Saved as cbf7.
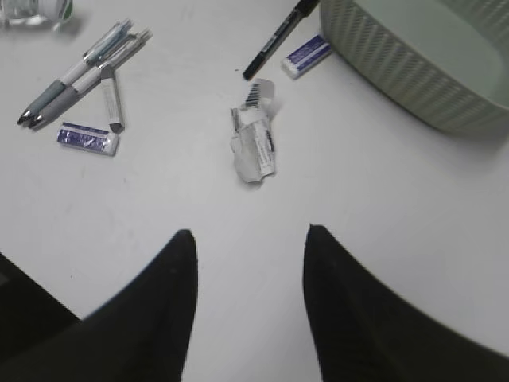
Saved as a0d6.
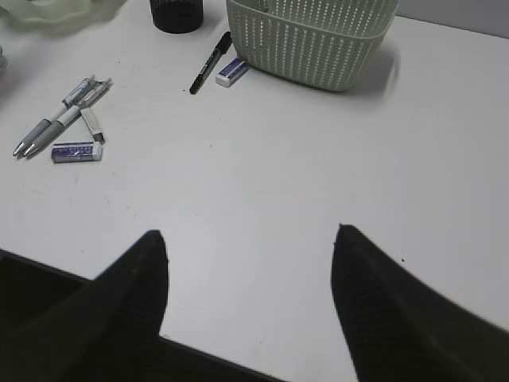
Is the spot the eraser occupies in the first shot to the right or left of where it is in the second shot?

Right.

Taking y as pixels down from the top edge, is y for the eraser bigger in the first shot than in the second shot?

No.

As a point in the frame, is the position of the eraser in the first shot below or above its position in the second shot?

Above.

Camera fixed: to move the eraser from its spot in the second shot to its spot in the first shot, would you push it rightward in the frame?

Yes.

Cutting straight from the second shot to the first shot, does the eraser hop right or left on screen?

Right.

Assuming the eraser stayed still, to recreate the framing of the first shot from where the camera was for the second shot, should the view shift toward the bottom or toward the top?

Toward the bottom.

